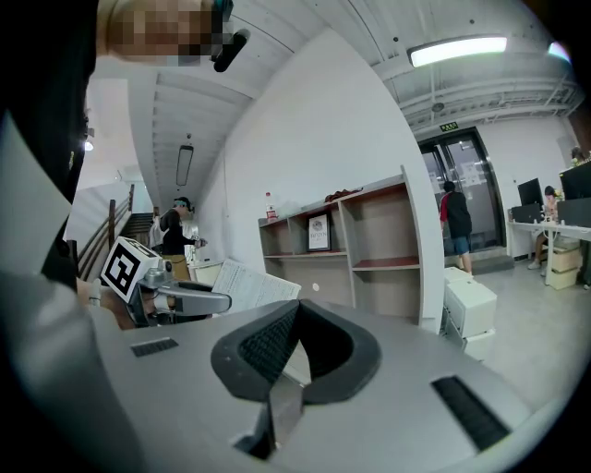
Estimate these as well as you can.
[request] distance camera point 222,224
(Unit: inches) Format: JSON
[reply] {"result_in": 77.5}
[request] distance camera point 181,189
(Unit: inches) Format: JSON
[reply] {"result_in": 114.9}
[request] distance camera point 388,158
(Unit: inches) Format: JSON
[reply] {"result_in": 20.2}
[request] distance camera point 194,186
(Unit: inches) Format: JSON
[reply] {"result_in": 116.7}
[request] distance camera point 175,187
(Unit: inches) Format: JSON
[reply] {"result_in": 108.9}
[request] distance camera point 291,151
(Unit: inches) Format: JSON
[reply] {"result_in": 35.8}
